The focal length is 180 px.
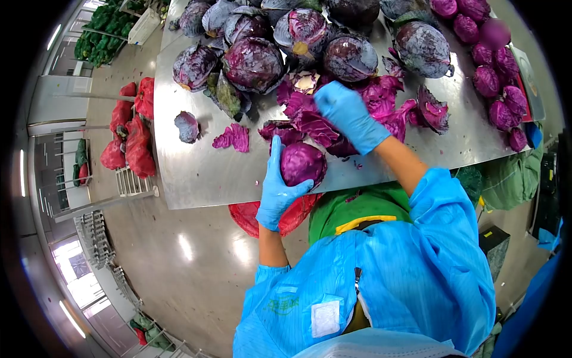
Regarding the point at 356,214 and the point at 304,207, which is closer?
the point at 356,214

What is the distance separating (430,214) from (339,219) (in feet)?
0.74

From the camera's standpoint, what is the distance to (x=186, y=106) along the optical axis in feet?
1.78

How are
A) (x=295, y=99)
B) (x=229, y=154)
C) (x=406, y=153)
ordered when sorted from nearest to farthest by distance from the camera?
(x=406, y=153), (x=295, y=99), (x=229, y=154)

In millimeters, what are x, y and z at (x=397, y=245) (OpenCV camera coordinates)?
(146, 96, 207)

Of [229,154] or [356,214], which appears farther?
[229,154]

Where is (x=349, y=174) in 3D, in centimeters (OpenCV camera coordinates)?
(14.8, -0.2, 45.3)

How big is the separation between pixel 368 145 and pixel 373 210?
0.18 metres

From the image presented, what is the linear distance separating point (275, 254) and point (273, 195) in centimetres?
12.9

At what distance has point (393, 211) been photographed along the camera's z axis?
381 millimetres

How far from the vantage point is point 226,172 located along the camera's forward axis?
532 millimetres

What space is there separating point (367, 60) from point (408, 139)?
8.68 inches

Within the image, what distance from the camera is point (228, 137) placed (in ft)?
1.66

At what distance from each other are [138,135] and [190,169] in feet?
5.17

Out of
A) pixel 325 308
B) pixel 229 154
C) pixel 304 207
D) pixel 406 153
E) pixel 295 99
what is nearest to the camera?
pixel 325 308

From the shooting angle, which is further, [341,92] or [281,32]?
[281,32]

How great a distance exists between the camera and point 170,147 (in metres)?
0.58

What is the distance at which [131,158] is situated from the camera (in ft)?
4.81

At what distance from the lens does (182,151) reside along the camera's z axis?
56.9 cm

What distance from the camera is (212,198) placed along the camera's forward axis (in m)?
0.56

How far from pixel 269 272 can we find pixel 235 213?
0.43m

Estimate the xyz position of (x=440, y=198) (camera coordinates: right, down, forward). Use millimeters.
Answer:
(230, 36, 211)

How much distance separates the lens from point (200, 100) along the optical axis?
0.52 m
